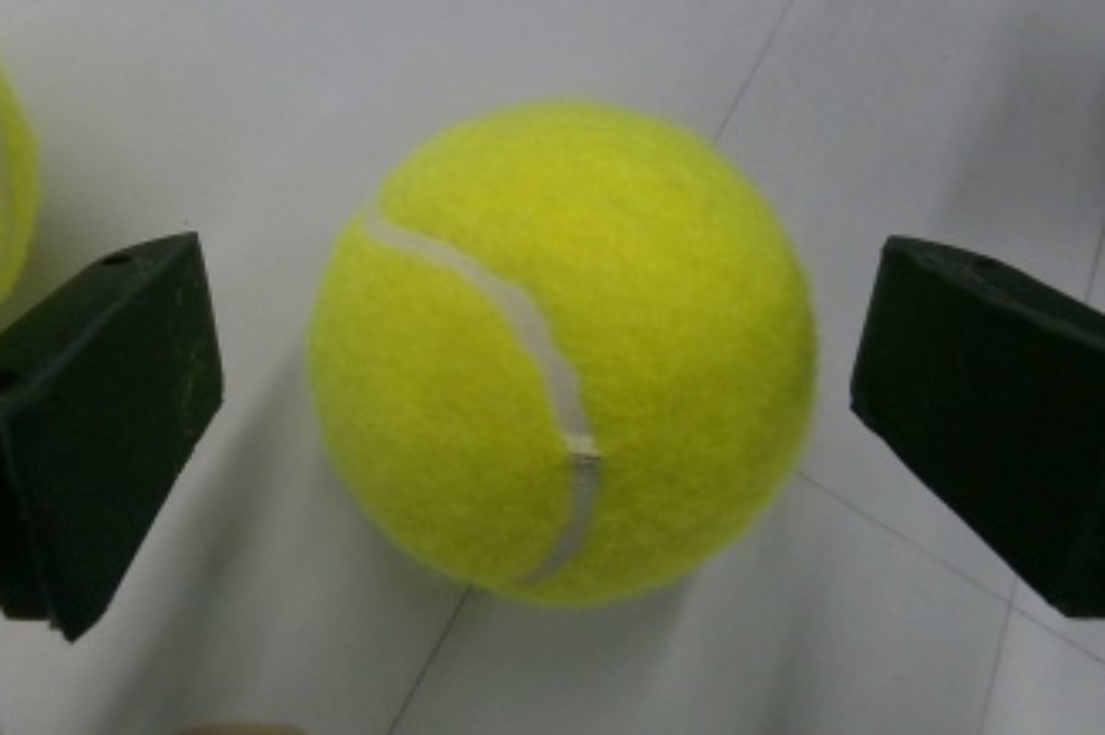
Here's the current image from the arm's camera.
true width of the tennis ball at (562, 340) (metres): 0.059
